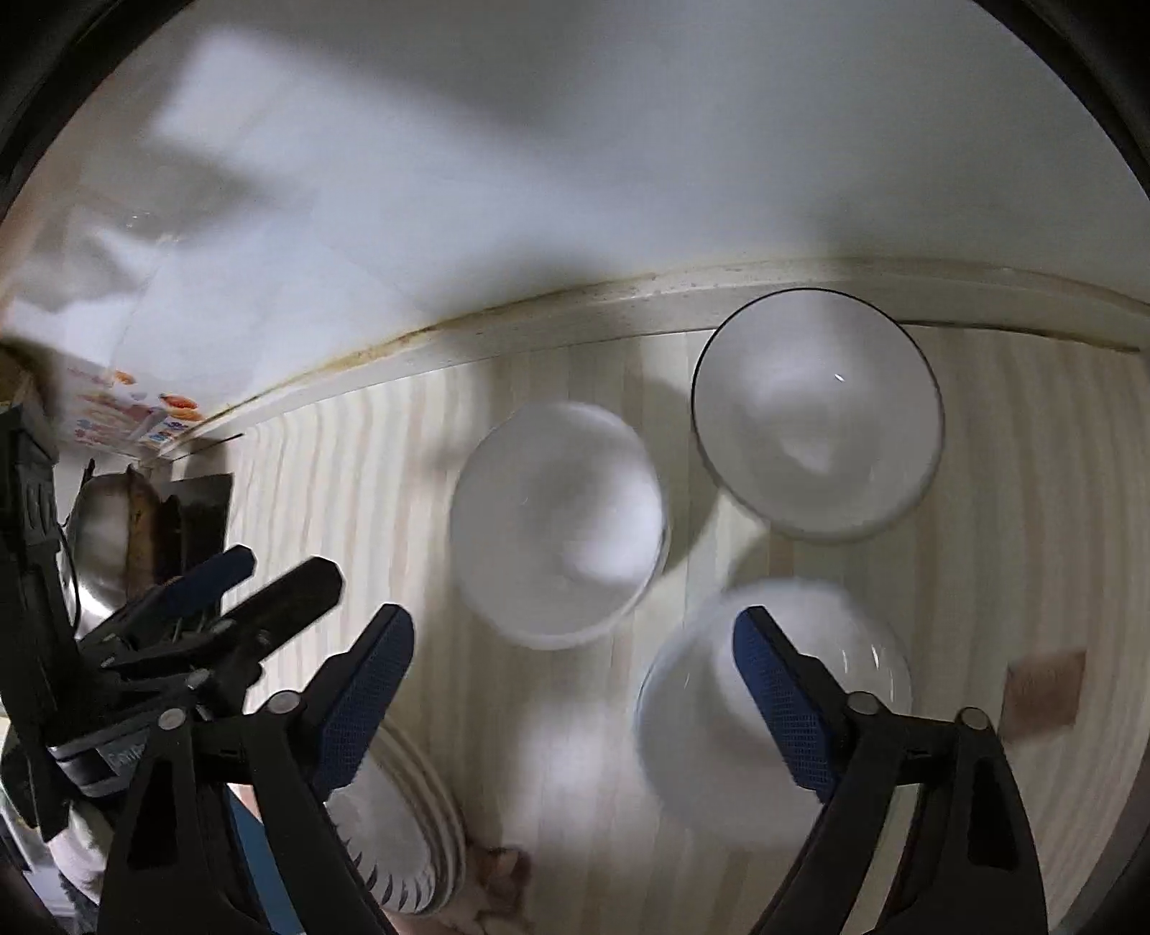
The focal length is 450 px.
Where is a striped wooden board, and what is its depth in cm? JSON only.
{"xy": [553, 715], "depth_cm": 25.4}
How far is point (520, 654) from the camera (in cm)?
27.0
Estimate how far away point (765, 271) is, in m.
0.202
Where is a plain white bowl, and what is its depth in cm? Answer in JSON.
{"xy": [557, 504], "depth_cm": 27.6}
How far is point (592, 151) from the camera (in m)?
0.137
